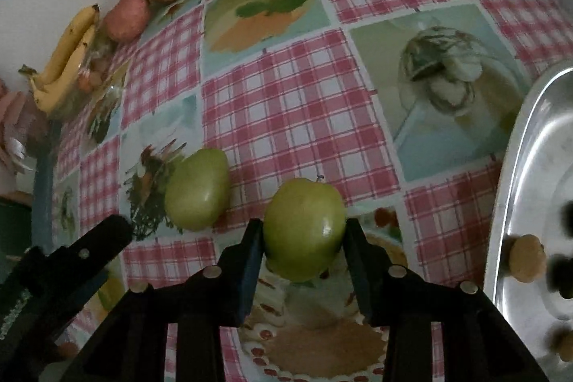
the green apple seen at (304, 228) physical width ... 3.5 cm
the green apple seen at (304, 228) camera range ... 10.0 cm
